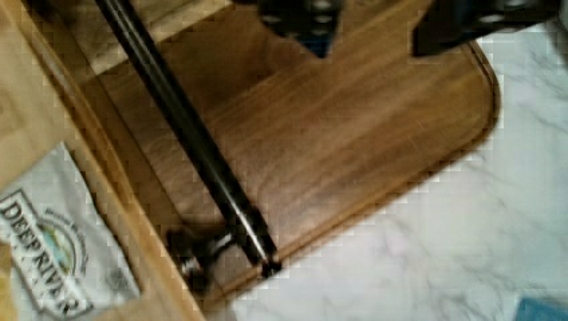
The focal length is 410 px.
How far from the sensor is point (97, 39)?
0.36 meters

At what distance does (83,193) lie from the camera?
31.7cm

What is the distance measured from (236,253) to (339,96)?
0.538 ft

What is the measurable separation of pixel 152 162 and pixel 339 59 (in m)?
0.19

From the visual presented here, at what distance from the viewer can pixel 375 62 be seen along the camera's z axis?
0.38 metres

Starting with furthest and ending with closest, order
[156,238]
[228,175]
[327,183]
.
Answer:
[327,183], [228,175], [156,238]

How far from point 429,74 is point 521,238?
0.18m

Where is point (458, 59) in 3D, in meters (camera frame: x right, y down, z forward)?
(0.155, -0.089, 0.381)

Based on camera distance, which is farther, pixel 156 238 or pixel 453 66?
pixel 453 66

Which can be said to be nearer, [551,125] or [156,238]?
[156,238]

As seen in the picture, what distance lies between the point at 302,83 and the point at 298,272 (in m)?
0.17

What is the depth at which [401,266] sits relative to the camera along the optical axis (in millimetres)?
377

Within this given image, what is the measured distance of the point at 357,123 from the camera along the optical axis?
369 millimetres

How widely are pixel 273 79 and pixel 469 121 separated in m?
0.18

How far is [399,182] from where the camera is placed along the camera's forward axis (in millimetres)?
366

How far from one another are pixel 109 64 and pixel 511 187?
1.252 ft

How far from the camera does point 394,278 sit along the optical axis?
37.5 cm

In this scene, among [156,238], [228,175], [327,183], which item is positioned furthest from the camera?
[327,183]

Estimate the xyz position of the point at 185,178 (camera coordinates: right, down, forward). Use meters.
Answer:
(-0.090, 0.019, 0.355)

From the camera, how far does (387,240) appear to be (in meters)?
0.38

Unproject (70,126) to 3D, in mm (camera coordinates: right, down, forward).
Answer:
(-137, -19, 259)

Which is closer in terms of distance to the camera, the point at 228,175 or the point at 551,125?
the point at 228,175

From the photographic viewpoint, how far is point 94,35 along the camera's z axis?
1.180ft
